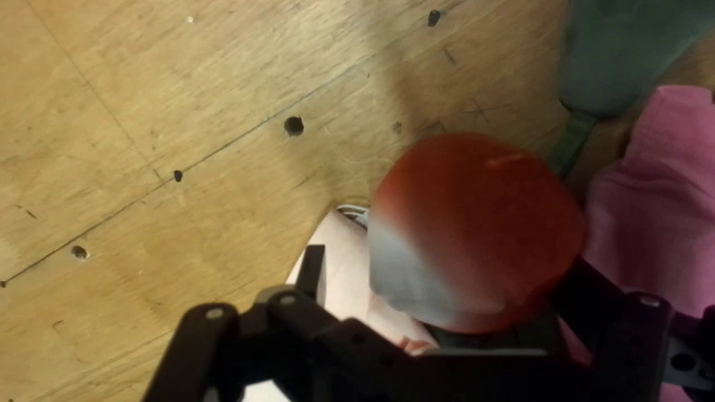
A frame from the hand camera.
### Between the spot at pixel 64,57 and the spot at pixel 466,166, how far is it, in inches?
7.8in

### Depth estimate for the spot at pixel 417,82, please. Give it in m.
0.179m

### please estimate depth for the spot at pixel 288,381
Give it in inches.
4.5in

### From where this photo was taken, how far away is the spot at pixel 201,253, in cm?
23.4cm

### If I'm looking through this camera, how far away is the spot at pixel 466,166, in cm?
13.8cm

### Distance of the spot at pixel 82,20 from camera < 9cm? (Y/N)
N

